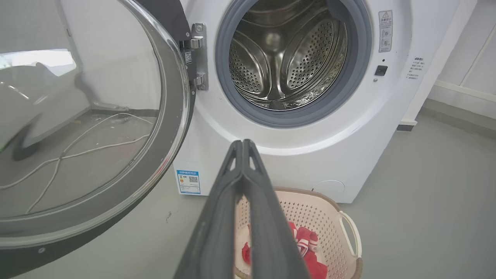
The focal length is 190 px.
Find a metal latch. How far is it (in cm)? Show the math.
Position in the image: (193, 47)
Opposite edges: (192, 24), (195, 87)
Apparent span = sqrt((195 - 192)**2 + (87 - 24)**2) = 63 px
Real span ~ 12.8 cm
Distance = focal length * real span / apparent span = 190 * 12.8 / 63 = 38.6 cm
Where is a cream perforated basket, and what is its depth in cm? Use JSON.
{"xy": [310, 209], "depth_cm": 56.6}
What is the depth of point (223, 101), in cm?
48.5
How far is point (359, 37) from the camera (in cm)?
39.4
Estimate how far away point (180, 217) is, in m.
0.62
